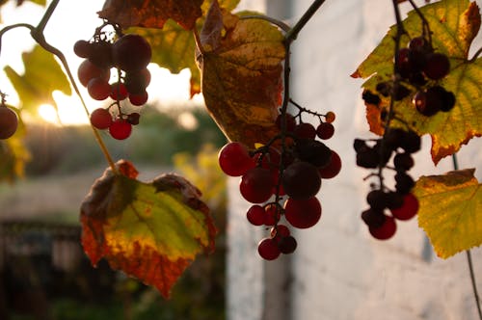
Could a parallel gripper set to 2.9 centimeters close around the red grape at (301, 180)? yes
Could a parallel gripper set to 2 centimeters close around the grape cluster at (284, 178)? no
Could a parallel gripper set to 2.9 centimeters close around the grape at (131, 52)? yes
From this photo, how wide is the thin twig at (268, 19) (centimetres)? 0.2 centimeters
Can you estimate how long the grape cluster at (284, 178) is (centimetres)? 6.0 centimeters
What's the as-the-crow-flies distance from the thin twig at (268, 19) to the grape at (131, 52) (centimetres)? 6.2 centimeters
